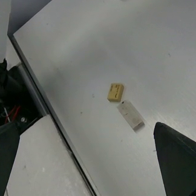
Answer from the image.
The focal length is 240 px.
> Need to know if pixel (154, 156) is further from the camera than pixel (48, 17).
No
> What's the range from the camera to pixel (112, 124) (cm)?
About 41.5 centimetres.
> Tell me how far it is between pixel (171, 38) and pixel (54, 94). (in cm)
About 26.5 centimetres.
> How far from pixel (26, 153) is pixel (154, 156) (cm)?
Somewhere around 24.9 centimetres.
> Distance, pixel (111, 19) to pixel (48, 17) (cm)?
Close to 22.0 centimetres.
> I need to know: is pixel (171, 38) over 80 centimetres from the camera?
No
